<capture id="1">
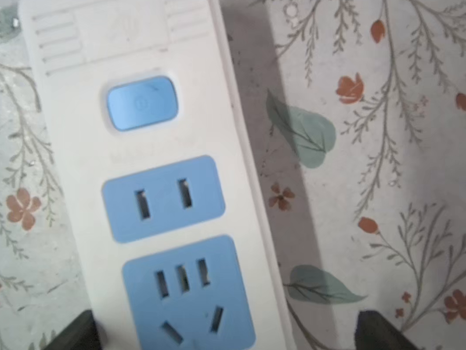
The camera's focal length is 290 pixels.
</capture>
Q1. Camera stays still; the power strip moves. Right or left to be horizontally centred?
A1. Right

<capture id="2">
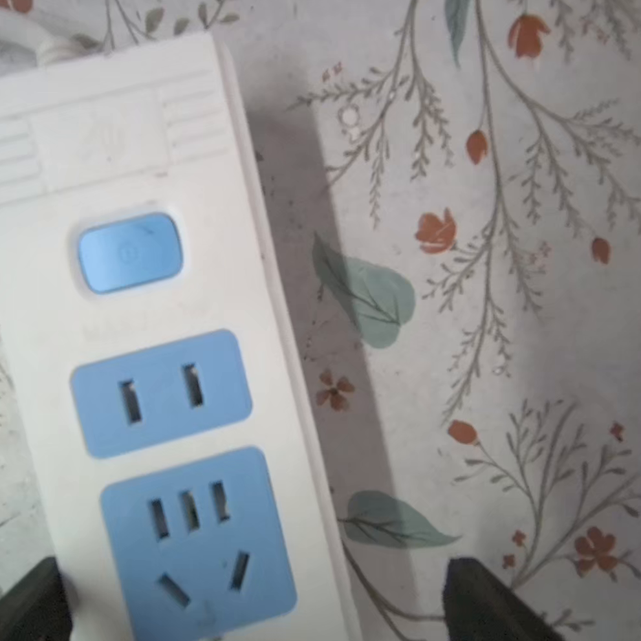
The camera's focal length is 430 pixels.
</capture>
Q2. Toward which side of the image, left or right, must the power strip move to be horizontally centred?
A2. Right

